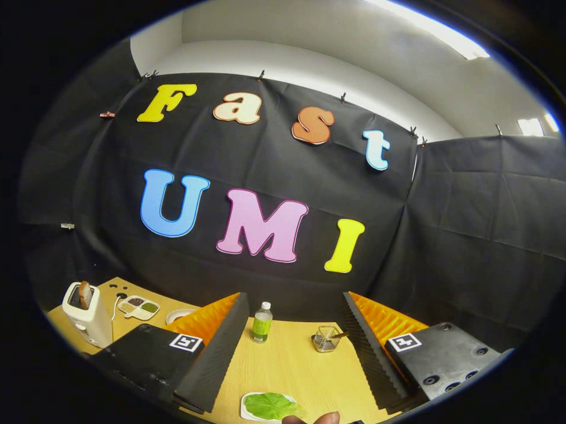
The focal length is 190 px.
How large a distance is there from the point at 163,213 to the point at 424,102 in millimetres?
2132

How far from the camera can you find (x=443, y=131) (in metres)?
1.100

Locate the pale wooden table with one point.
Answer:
(294, 365)

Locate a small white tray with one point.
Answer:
(245, 413)

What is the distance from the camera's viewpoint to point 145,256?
72.7cm

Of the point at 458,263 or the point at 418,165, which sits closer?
the point at 458,263

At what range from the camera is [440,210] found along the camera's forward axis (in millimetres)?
741

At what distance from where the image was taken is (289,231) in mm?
818

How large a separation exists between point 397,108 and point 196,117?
1299 mm

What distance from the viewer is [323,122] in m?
0.850

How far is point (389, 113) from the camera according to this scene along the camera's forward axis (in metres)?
0.996

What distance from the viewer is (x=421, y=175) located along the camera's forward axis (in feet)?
3.028

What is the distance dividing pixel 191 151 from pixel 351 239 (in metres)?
0.872

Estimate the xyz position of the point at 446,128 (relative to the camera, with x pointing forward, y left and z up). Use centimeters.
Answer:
(111.3, -144.0, 90.6)

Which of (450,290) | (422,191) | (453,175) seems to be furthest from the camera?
(422,191)

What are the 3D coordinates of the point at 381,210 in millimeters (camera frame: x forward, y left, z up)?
(894, -497, 13)

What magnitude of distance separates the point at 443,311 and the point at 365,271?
0.484 metres

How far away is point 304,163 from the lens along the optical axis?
833mm

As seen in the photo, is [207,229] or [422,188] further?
[422,188]
